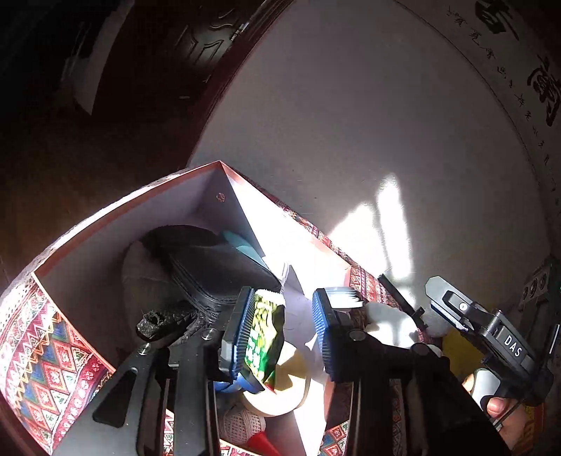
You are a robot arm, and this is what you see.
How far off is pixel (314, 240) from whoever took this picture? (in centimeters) Approximately 37.1 cm.
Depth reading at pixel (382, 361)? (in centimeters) Approximately 6.0 cm.
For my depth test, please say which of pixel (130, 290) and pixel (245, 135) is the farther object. Pixel (245, 135).
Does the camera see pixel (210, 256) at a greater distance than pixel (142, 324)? Yep.
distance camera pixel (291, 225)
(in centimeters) Approximately 36.7 cm.
